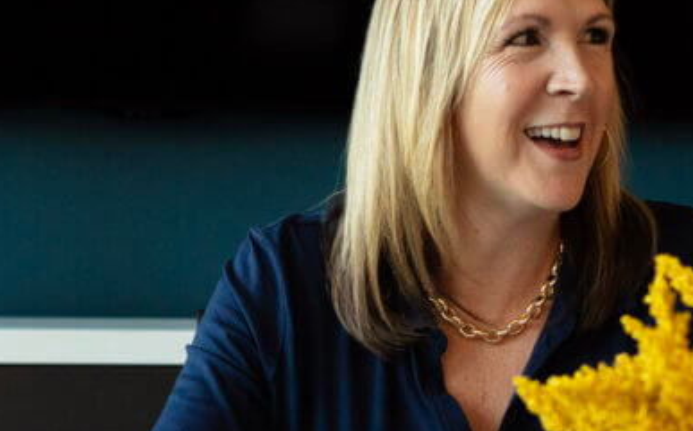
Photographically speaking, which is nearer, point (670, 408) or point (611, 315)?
point (670, 408)

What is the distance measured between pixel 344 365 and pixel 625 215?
35 centimetres

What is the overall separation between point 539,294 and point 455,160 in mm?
164

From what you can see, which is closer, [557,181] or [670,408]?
[670,408]

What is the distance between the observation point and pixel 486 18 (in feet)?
5.68

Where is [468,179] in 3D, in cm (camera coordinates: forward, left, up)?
(179, -13, 4)

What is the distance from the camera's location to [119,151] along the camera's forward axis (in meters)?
3.00

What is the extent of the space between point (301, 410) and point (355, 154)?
319mm

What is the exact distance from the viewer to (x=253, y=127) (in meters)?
3.02

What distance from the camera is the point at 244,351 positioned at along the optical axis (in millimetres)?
1647

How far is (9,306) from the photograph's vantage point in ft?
9.78

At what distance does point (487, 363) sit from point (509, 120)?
0.24 metres

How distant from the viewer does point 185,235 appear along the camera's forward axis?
9.85 ft

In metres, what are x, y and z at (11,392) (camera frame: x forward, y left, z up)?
(2.48, 0.48, -0.25)

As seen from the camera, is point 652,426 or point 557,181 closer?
point 652,426

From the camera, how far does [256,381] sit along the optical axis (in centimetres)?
164

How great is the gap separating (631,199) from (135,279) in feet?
4.48

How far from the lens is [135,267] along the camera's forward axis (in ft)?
9.84

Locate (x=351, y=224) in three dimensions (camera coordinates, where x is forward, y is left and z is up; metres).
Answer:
(1.76, -0.01, -0.01)

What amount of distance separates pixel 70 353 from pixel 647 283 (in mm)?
1037

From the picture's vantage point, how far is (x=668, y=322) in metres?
0.81
